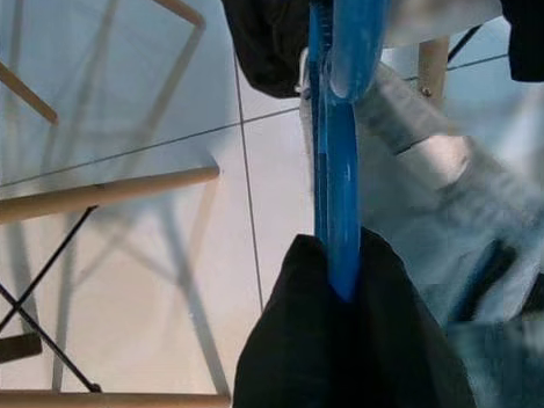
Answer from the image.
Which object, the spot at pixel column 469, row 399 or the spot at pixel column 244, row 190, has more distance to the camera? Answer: spot at pixel column 244, row 190
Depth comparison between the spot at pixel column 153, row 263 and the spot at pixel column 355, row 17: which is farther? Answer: spot at pixel column 153, row 263
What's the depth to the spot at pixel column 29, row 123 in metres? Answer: 0.921
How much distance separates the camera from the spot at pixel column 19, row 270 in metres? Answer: 0.882
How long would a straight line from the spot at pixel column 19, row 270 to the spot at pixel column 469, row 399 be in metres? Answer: 0.955
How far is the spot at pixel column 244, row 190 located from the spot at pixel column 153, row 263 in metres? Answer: 0.191
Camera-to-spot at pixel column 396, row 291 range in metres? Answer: 0.071
